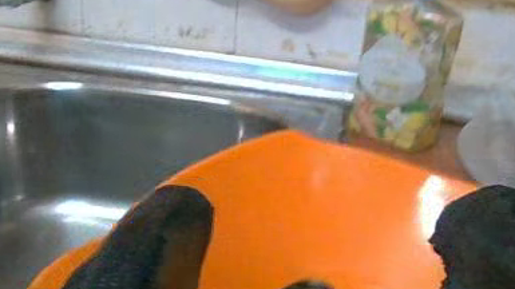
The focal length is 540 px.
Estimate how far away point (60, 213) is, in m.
0.570
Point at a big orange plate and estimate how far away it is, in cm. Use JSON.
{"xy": [344, 216], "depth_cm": 27.7}
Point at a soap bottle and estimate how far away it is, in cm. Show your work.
Pixel: (412, 32)
Opposite edges: (366, 29), (456, 45)
Apparent size = sqrt((456 - 366)^2 + (45 - 29)^2) = 91 px
Physical size ≈ 7.7 cm
Distance from the camera = focal length * physical size / apparent size = 540 * 7.7 / 91 = 45.7 cm
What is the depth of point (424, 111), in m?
0.455
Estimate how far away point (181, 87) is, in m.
0.562
